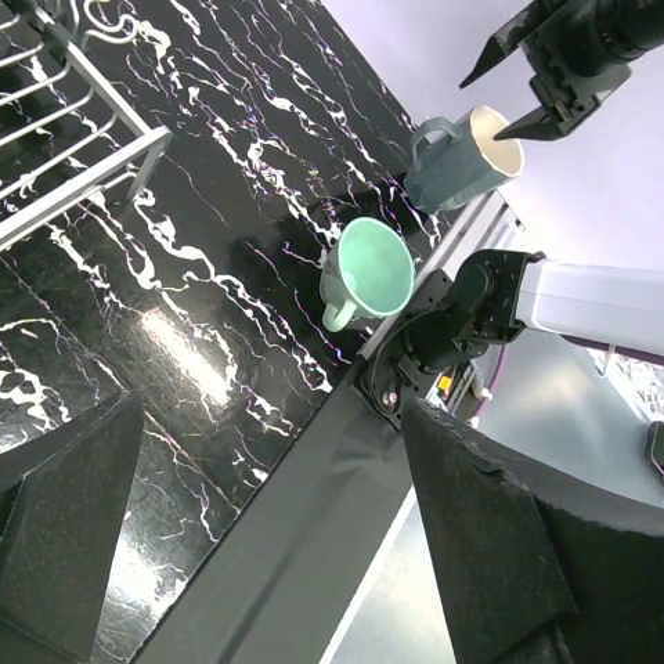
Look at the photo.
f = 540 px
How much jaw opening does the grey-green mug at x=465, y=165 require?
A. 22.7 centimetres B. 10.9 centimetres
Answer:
B
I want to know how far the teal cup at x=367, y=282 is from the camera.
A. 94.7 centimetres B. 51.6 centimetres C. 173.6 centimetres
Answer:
B
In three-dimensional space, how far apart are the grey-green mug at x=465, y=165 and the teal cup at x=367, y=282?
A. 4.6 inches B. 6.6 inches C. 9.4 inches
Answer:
B
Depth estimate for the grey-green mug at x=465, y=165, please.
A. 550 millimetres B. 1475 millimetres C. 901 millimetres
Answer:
A
